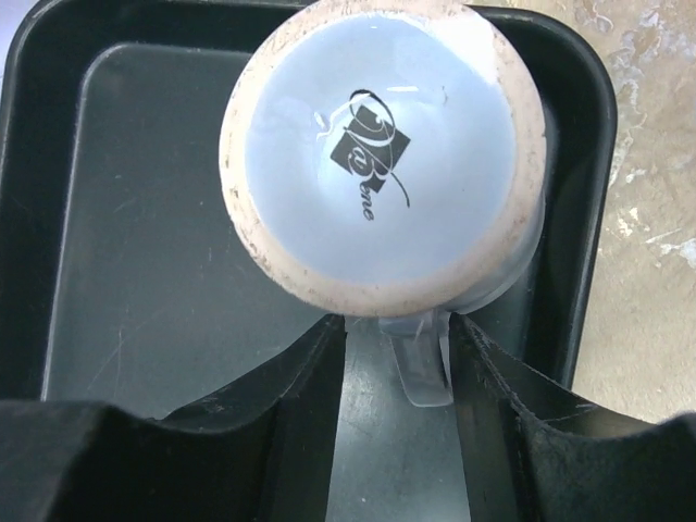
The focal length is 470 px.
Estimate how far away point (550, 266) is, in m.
0.17
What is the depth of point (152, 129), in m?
0.21
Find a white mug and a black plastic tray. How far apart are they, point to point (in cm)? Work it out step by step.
White mug: pixel (382, 129), depth ~ 10.6 cm
Black plastic tray: pixel (132, 310), depth ~ 21.2 cm
Gap in the image plane ~ 12.7 cm
Depth gap = 21.2 - 10.6 = 10.6 cm
Total distance = sqrt(gap in the image plane**2 + depth gap**2) = sqrt(12.7**2 + 10.6**2) = 16.5 cm
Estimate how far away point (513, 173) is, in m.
0.10
